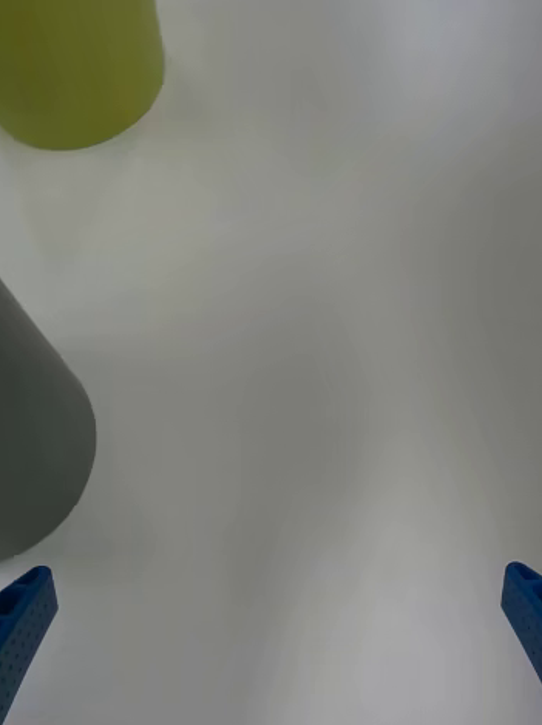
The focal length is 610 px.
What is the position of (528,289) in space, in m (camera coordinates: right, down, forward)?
(0.186, -0.052, 0.437)

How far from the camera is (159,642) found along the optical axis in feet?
1.195

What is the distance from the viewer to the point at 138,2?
457 mm

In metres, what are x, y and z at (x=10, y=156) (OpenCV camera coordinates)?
(-0.217, -0.170, 0.520)

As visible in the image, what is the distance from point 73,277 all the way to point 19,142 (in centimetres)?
14.5

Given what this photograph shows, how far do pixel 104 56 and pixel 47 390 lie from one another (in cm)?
26.6

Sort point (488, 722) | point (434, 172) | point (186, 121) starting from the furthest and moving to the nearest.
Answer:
point (186, 121)
point (434, 172)
point (488, 722)

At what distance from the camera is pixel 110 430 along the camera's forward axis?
1.377ft

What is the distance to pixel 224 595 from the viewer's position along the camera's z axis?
37.2 cm

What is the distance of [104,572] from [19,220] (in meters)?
0.287

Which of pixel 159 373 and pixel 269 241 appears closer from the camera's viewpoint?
pixel 159 373

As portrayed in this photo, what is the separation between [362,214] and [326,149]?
2.64 inches

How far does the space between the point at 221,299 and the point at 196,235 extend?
0.059 m

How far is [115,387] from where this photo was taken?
1.417ft

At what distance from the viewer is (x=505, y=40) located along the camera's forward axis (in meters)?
0.525

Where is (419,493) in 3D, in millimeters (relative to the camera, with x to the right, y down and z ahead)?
(96, 85, 387)

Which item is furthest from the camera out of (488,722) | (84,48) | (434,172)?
(434,172)

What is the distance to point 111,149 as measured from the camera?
515 mm

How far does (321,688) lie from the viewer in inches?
13.65

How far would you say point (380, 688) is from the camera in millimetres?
344

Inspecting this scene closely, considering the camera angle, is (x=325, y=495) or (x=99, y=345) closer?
(x=325, y=495)

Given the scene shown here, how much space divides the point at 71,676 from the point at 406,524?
9.02 inches

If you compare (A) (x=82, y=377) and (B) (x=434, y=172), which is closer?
(A) (x=82, y=377)
